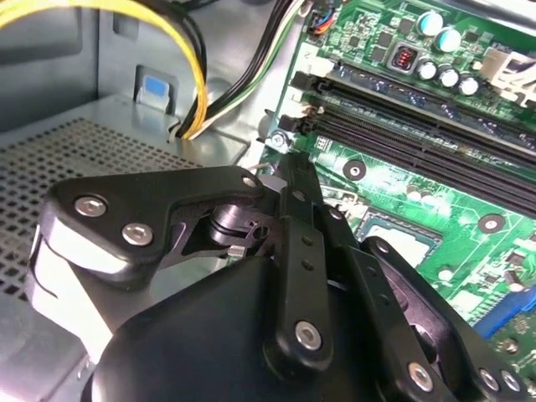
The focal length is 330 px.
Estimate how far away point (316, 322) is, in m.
0.067
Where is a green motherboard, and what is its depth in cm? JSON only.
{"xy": [467, 242], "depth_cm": 17.9}
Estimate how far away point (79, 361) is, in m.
0.076
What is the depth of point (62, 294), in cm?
6.9
